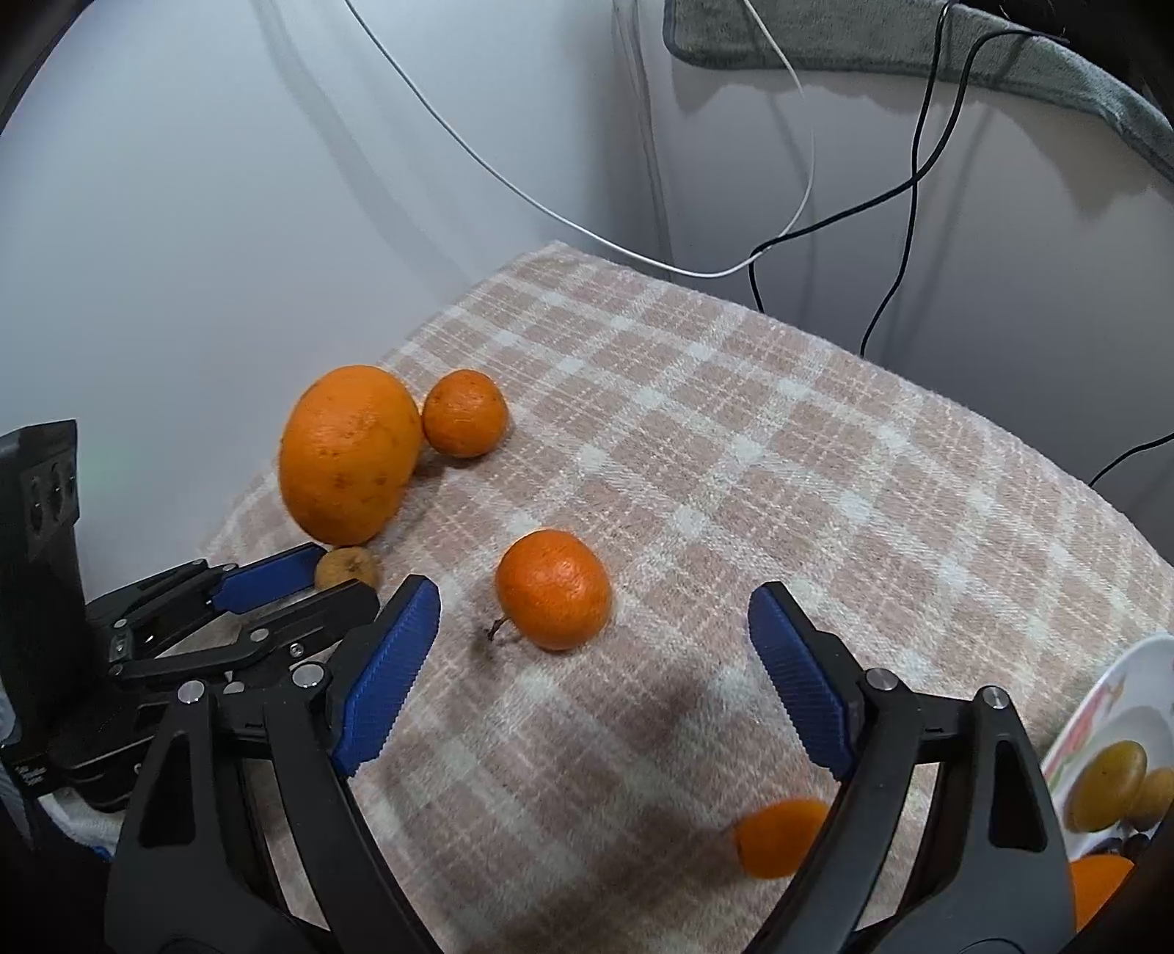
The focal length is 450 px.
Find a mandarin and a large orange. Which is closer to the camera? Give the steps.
Mandarin: pixel (554, 587), depth: about 12.3 cm
Large orange: pixel (348, 455), depth: about 14.4 cm
Comparison: 12.3 < 14.4
Answer: mandarin
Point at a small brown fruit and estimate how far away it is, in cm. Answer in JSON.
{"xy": [348, 565], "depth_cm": 15.8}
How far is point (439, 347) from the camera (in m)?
0.25
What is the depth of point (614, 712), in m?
0.13
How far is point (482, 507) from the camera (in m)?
0.18
